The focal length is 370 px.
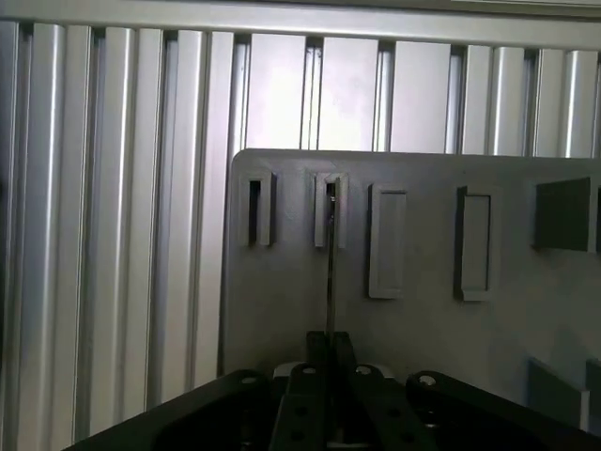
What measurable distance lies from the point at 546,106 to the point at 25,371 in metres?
0.324

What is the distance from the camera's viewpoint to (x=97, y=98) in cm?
20.5

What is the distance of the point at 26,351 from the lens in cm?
20.4

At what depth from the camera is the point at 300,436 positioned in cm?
7.7

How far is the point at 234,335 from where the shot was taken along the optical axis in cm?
19.8

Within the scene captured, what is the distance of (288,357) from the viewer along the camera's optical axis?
197 millimetres

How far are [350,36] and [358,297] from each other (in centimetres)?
14.2

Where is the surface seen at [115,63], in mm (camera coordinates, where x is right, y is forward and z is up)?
(-102, 202, 92)

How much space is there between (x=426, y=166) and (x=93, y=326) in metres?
0.203

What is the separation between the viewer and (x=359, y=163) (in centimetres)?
19.5

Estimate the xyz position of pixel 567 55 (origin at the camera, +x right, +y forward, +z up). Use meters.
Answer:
(0.148, 0.202, 0.096)

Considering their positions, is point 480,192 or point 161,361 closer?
point 480,192

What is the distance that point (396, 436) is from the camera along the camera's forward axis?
7.5 cm

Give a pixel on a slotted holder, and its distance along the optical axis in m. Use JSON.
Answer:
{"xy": [331, 211], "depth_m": 0.184}

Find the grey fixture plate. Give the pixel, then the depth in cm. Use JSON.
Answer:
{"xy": [283, 301], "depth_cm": 19.7}

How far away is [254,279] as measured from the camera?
19.7cm

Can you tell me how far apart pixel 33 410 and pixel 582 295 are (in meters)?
0.307
